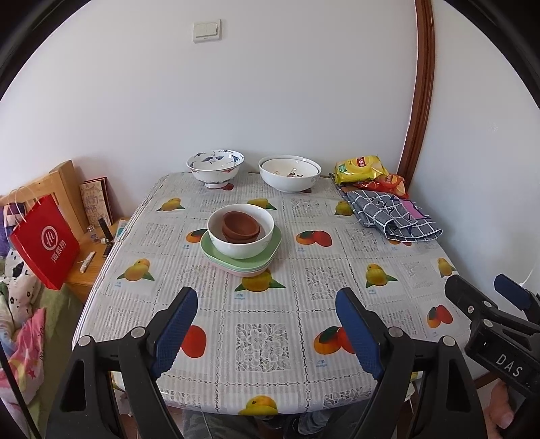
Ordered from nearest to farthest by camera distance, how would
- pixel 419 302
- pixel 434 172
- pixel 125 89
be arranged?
pixel 419 302, pixel 125 89, pixel 434 172

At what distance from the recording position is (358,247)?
17.67 inches

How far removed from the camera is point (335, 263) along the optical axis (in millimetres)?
411

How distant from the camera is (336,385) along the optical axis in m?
0.226

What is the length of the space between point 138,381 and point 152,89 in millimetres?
800

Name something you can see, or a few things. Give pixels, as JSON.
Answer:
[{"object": "red paper bag", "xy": [43, 241]}, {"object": "wooden side table", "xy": [84, 277]}, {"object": "blue-patterned bowl", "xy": [216, 168]}, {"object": "large white bowl", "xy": [289, 177]}, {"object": "folded checked cloth", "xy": [391, 214]}]

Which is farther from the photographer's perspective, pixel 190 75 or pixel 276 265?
pixel 190 75

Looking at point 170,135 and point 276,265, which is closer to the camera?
point 276,265

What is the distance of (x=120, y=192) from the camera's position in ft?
2.381

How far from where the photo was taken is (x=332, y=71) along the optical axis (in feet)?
1.694

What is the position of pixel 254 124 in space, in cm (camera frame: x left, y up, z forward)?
(4.2, 37.7, 63.4)

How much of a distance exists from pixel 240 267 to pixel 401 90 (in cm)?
85.9

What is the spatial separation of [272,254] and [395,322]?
0.264 metres

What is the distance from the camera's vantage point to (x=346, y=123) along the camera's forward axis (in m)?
0.640

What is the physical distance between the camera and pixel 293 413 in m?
0.204

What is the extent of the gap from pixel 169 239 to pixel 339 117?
2.205 ft

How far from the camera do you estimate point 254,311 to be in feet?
1.046

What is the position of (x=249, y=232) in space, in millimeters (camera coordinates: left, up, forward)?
(32, 5, 388)
